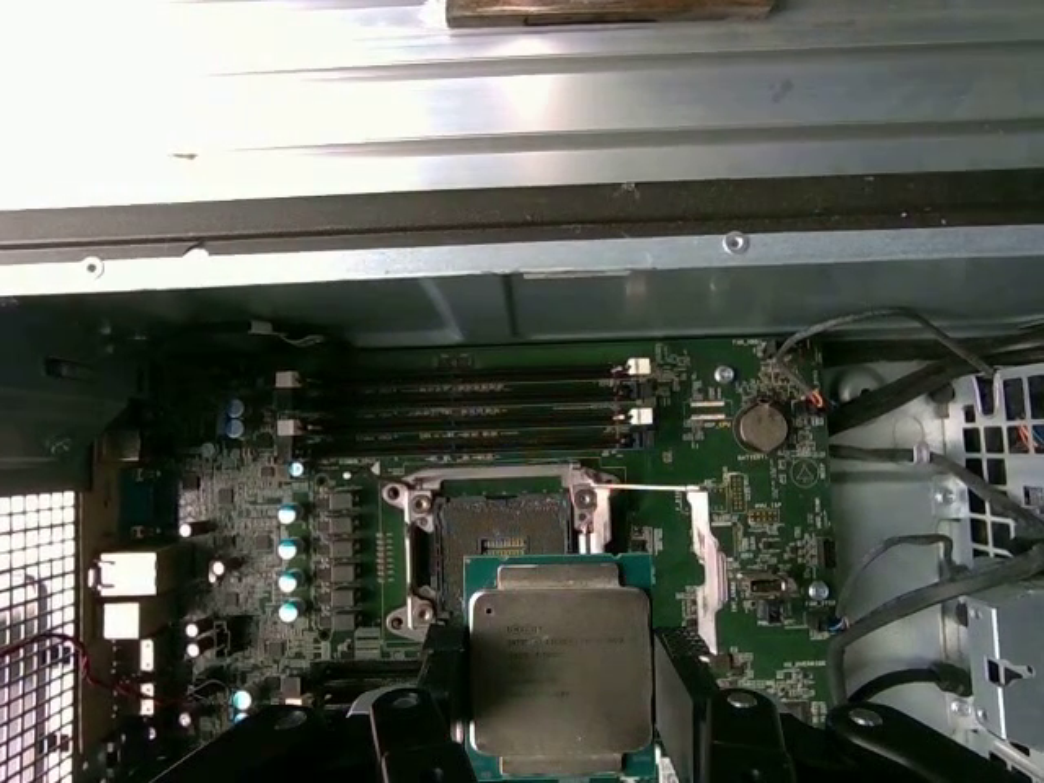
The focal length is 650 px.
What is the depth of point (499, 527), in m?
0.278
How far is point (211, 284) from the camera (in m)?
0.139
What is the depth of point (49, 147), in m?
0.316
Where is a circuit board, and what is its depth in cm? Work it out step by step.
Position in the image: (702, 416)
Opposite edges: (179, 509), (831, 532)
Apparent size = √((831 − 179)² + (532 − 509)²) = 652 px
Real size ≈ 28.6 cm
Depth = focal length × real size / apparent size = 650 × 28.6 / 652 = 28.5 cm
